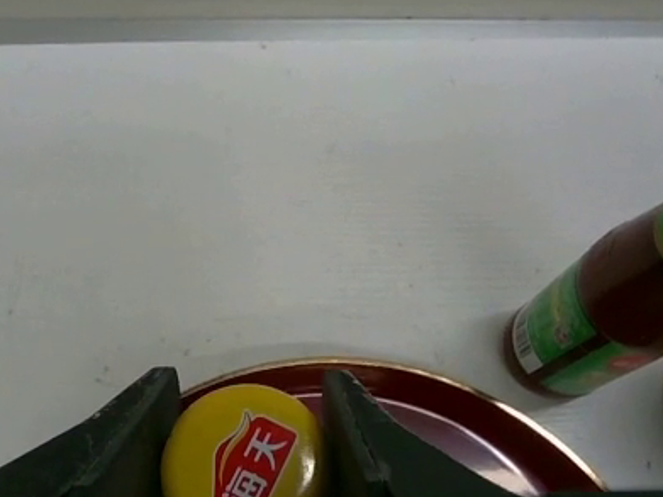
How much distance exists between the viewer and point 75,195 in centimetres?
35.3

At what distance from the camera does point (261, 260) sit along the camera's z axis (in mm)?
352

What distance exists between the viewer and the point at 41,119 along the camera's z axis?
0.372 m

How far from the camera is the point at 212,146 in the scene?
0.379 metres

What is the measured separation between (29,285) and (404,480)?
0.295m

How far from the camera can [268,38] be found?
0.421 m

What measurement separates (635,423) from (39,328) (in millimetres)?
305

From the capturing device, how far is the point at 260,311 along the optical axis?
0.339m

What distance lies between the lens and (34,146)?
364 mm

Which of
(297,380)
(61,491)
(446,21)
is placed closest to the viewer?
(61,491)

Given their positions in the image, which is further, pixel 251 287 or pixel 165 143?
pixel 165 143

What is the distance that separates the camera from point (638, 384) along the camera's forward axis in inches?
13.81

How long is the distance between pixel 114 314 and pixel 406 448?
0.262 meters

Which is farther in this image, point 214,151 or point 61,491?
point 214,151

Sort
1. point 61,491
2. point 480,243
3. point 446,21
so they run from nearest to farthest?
point 61,491 → point 480,243 → point 446,21

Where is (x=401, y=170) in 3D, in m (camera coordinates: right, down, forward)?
(0.039, -0.044, 0.389)

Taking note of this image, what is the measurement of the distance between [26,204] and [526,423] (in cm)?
27.8

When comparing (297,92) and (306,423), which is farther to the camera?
(297,92)

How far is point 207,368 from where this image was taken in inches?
12.65

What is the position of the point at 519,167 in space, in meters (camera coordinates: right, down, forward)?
(0.109, -0.047, 0.401)

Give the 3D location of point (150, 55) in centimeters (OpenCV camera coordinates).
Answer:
(-11.0, -11.6, 40.2)

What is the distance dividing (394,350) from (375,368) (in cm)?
3.4

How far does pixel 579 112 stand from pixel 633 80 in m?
0.048
